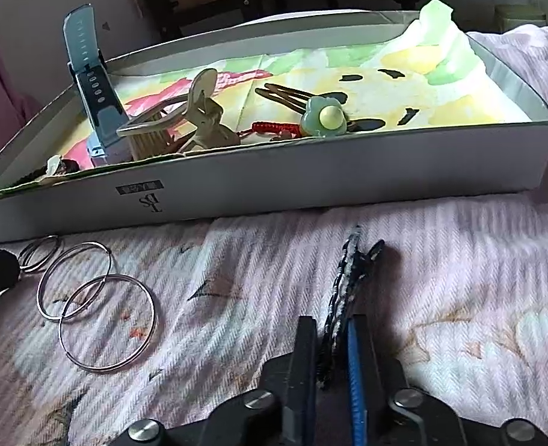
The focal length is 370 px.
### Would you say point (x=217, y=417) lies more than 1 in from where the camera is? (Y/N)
Y

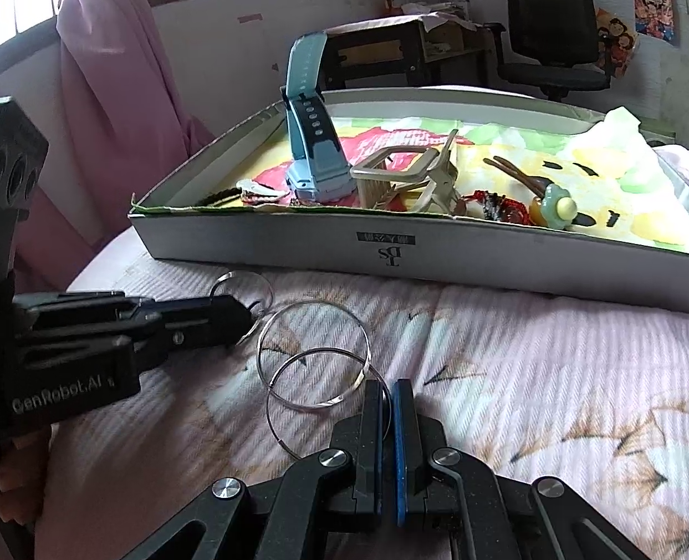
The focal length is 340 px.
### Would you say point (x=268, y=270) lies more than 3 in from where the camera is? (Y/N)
Y

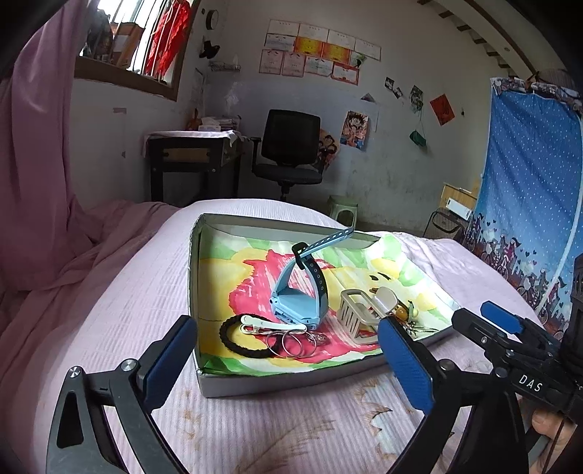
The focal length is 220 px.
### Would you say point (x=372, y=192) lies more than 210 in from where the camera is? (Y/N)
N

